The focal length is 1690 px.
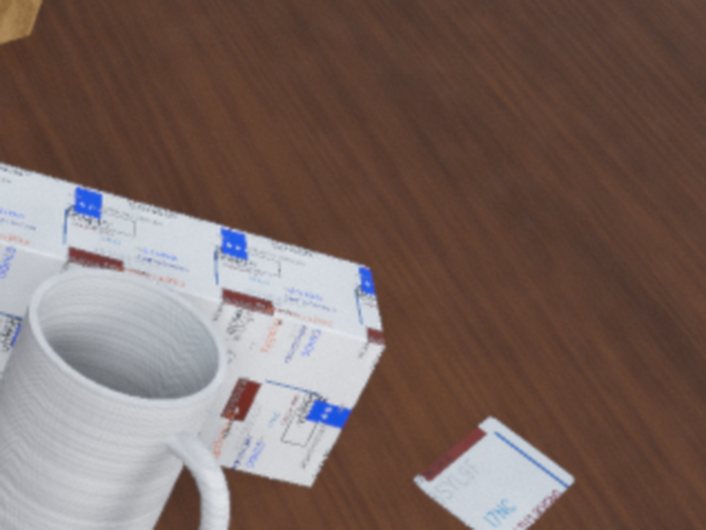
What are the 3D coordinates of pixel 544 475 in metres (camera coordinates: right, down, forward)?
(0.096, 0.106, 0.849)

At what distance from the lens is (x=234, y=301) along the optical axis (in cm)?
70.6

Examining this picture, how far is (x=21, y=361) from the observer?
2.012ft

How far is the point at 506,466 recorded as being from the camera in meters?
0.842

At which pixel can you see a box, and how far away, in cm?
(239, 281), 71.9 cm

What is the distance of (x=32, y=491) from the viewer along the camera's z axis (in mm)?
622

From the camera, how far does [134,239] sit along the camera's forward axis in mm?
713

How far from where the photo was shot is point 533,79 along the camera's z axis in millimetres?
1252

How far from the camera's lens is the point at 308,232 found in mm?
947

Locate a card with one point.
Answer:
(495, 482)

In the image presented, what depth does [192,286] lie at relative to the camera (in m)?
0.702
